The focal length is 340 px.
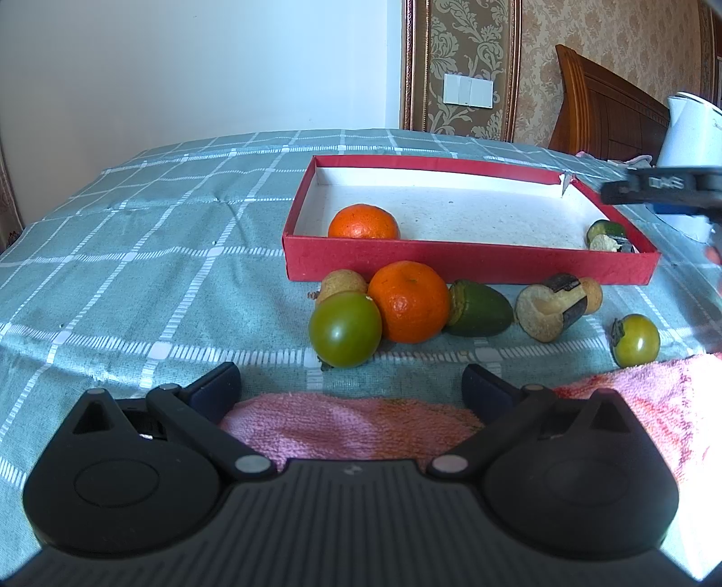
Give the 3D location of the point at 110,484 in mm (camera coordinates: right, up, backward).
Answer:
(-46, -38, -43)

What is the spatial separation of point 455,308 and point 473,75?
92.2 cm

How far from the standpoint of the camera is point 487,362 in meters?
0.160

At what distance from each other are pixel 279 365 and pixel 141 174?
0.474m

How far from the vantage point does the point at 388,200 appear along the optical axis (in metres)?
0.323

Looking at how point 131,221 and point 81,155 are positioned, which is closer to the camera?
point 131,221

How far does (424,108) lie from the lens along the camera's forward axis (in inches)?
32.03

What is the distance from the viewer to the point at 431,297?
0.528ft

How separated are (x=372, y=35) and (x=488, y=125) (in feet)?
1.433

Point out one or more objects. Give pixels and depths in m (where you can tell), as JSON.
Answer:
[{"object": "pink towel", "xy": [352, 422], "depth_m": 0.118}, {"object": "orange", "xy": [363, 221], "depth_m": 0.202}, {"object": "small green tomato", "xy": [636, 340], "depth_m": 0.139}, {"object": "white floor", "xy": [468, 216], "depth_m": 0.300}, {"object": "brown longan", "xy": [340, 284]}, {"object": "cut brown fruit", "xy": [551, 307], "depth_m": 0.161}]

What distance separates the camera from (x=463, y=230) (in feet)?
0.906

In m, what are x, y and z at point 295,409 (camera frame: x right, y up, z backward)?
(-0.022, -0.048, -0.122)

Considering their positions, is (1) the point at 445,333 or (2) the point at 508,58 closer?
(1) the point at 445,333

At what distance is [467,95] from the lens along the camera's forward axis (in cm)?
81.9

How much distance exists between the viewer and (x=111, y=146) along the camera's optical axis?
70.0 cm

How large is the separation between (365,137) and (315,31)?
16.79 inches

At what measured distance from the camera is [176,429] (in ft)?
0.236

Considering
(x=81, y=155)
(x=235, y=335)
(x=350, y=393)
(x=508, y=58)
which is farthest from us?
(x=508, y=58)
